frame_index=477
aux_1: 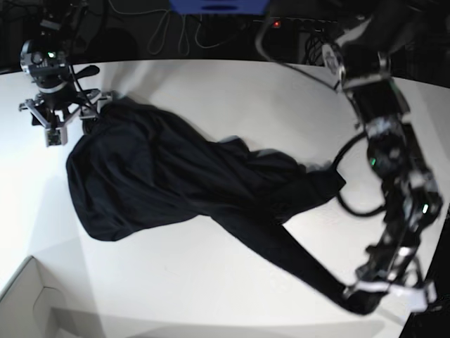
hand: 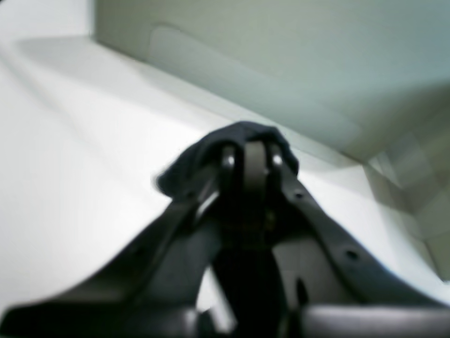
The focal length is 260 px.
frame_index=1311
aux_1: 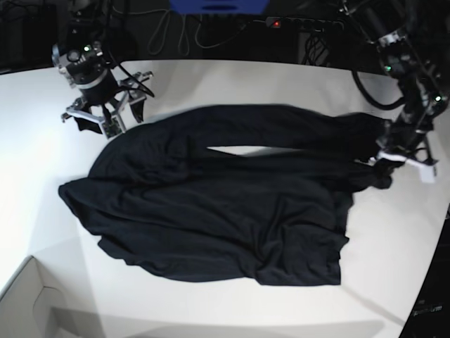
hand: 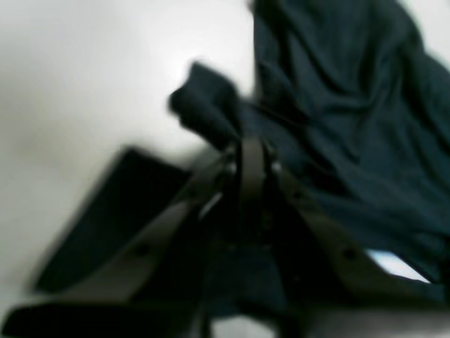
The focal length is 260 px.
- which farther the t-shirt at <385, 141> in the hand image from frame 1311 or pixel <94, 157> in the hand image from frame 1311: the t-shirt at <385, 141> in the hand image from frame 1311
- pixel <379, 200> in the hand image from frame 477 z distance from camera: 643mm
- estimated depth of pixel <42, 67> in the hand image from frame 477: 458mm
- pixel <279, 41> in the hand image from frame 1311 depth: 218mm
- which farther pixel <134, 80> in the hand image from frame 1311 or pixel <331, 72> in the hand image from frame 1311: pixel <331, 72> in the hand image from frame 1311
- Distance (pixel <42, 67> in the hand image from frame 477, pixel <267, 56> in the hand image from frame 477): 405mm
